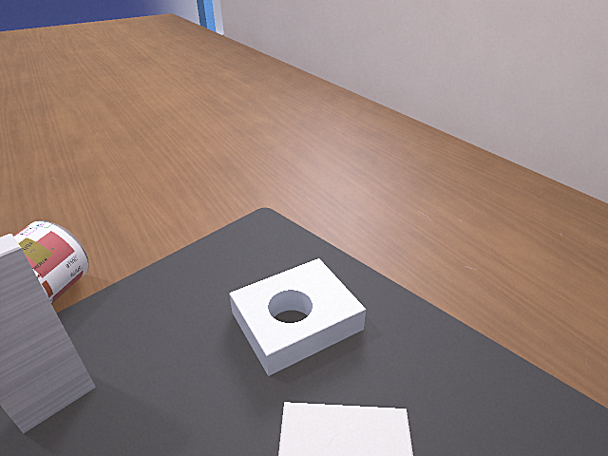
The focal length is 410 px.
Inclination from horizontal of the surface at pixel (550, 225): 0°
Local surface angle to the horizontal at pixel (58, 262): 67°
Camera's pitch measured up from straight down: 53°
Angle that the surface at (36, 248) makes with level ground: 31°
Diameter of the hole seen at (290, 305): 3.0 cm
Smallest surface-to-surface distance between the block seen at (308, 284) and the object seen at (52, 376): 9.4 cm
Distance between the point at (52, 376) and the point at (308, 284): 16.1 cm
